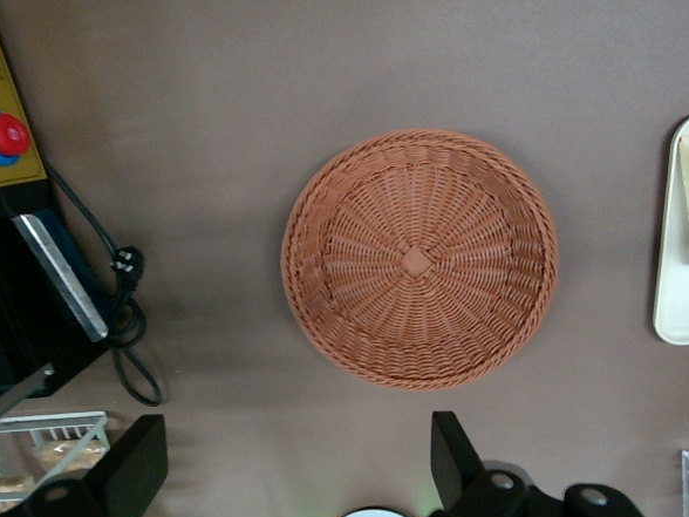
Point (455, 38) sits 46 cm from the camera.
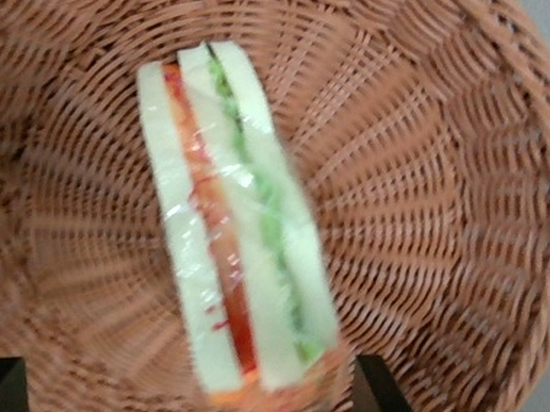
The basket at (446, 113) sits 26 cm from the camera.
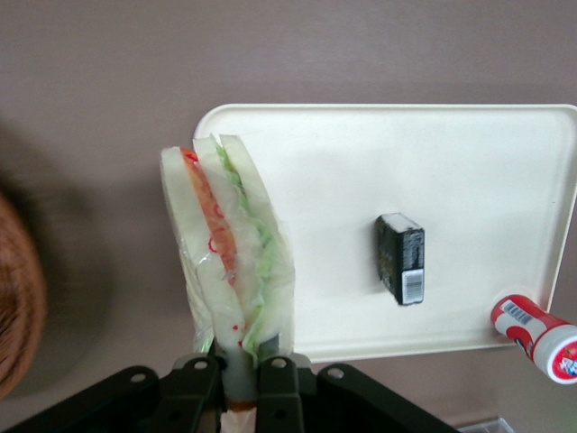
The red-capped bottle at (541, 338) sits 34 cm from the camera.
